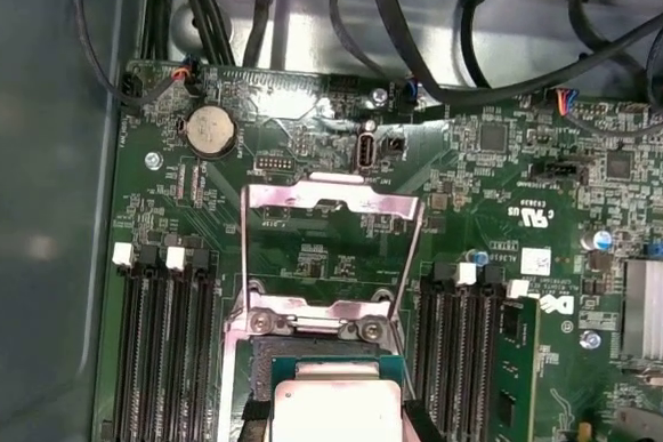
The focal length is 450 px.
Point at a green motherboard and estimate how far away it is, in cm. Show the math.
Position in the image: (470, 241)
Endpoints: (107, 269), (630, 291)
Span in pixels = √((630 − 107)² + (291 − 269)²) = 523 px
Actual span ≈ 22.6 cm
Depth = focal length × actual span ÷ span in pixels = 450 × 22.6 ÷ 523 = 19.4 cm
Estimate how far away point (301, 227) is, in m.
0.194
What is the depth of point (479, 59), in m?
0.213
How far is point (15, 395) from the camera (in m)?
0.137
